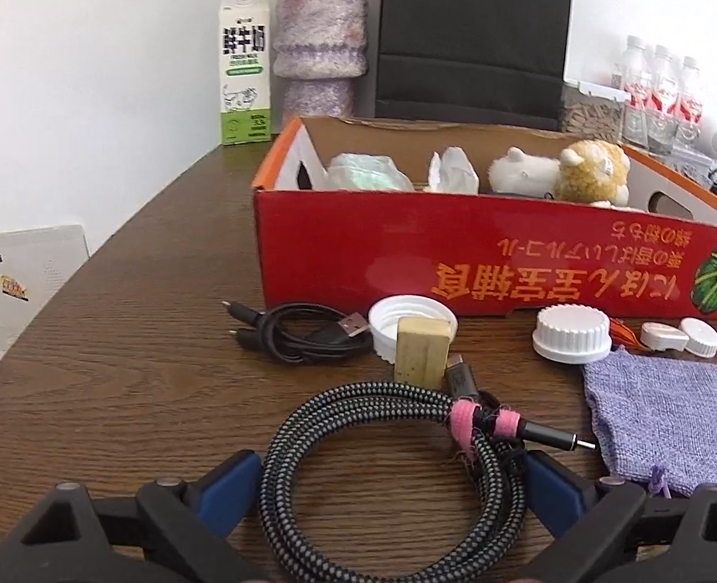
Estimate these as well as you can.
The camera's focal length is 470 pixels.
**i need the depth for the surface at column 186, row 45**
About 65.1 centimeters.

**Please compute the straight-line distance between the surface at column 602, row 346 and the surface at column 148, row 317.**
About 24.7 centimeters.

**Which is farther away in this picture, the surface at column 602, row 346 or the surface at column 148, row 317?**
The surface at column 148, row 317.

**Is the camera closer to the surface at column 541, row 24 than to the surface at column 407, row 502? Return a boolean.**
False

